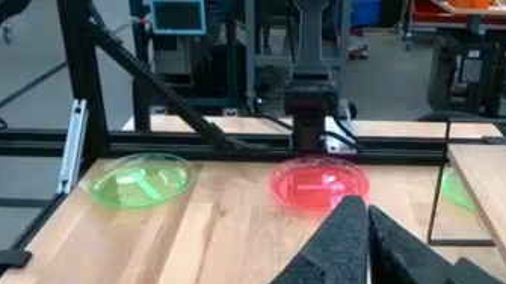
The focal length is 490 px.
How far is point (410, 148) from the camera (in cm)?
83.8
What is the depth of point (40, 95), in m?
2.976
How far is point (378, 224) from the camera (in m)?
0.089
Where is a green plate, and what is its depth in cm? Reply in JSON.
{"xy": [139, 180], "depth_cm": 74.1}
